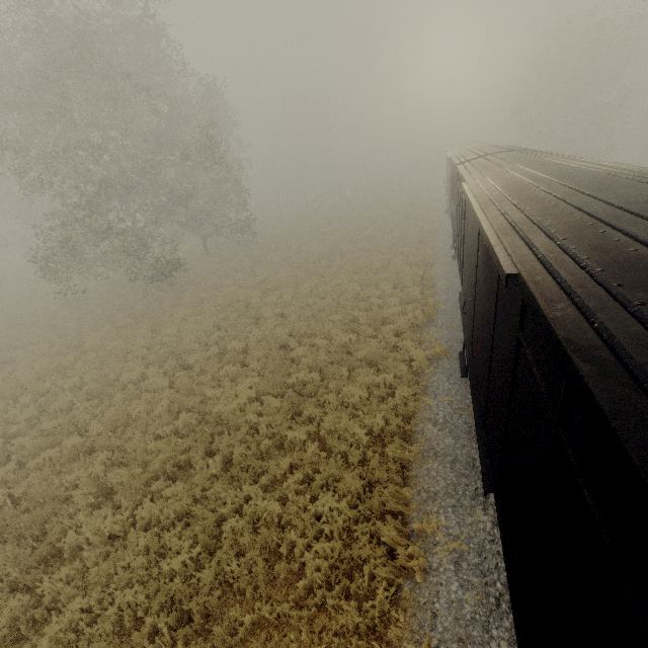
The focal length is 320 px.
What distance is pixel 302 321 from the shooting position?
576 inches

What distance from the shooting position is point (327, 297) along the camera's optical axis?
1656 cm

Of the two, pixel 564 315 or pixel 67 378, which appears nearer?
pixel 564 315

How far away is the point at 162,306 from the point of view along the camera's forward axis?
19.5 meters

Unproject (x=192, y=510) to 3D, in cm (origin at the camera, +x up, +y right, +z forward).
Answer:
(-406, -285, 704)

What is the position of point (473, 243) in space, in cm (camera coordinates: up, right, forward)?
(191, 354, 769)

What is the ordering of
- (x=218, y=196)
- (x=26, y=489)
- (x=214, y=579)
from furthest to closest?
(x=218, y=196)
(x=26, y=489)
(x=214, y=579)

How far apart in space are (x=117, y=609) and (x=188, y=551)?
1.32 m

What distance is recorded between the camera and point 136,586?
5797mm

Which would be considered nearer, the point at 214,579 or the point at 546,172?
the point at 214,579

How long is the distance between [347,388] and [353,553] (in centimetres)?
437

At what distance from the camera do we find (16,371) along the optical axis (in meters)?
14.2

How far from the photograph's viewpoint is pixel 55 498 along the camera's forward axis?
8.20 meters

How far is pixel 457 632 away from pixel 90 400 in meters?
13.1

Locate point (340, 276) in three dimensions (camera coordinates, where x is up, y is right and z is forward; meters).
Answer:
(2.72, 0.97, 18.72)

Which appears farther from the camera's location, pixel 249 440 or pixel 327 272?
pixel 327 272

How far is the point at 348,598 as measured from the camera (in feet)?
18.5

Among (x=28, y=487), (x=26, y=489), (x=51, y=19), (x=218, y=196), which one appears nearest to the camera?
(x=28, y=487)

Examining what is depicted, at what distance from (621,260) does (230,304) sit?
684 inches

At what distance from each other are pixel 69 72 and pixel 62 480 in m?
17.2

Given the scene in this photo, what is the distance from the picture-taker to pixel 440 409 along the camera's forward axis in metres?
8.49
